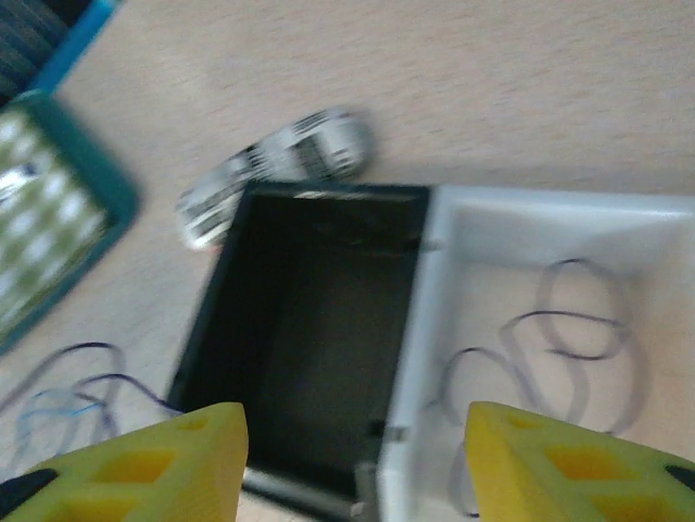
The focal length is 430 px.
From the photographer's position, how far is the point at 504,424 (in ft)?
0.253

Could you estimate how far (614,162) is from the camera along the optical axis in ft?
0.912

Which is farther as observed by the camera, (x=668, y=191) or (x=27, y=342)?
(x=27, y=342)

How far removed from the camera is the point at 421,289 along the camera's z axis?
20.3 centimetres

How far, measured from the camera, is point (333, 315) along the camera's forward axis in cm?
29.5

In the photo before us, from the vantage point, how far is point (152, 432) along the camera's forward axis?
0.076 metres

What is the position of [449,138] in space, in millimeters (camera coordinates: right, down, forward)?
(76, -97, 324)

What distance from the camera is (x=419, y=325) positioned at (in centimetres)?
19.7

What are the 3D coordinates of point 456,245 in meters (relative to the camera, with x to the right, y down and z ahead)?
(0.063, -0.012, 0.248)

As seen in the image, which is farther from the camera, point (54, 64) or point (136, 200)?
point (54, 64)

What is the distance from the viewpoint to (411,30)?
0.381m

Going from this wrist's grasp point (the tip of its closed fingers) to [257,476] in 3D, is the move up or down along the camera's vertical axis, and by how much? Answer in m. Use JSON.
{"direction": "down", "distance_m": 0.081}

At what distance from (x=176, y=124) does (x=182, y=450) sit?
0.429m

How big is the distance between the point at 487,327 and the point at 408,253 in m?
0.085

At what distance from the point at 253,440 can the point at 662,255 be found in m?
0.260

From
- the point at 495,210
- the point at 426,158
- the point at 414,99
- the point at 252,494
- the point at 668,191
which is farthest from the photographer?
the point at 414,99

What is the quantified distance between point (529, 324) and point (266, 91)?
1.040ft

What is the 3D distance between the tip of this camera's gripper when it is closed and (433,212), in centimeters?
14.3

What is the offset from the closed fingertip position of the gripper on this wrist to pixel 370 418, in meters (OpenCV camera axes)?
(0.008, 0.034, 0.097)

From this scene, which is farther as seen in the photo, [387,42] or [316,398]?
[387,42]

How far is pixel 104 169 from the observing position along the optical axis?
0.432 m

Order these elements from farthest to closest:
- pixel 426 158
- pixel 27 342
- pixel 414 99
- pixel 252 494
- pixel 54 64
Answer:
pixel 54 64 → pixel 27 342 → pixel 414 99 → pixel 426 158 → pixel 252 494

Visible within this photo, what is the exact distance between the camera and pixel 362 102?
36.6 cm

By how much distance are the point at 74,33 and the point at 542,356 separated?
0.722m

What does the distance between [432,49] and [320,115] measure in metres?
0.126

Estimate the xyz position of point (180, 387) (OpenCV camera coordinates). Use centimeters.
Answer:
(-8.9, 6.5, 22.4)

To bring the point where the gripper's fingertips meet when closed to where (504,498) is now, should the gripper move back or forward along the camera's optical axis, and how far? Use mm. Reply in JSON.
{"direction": "back", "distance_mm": 21}
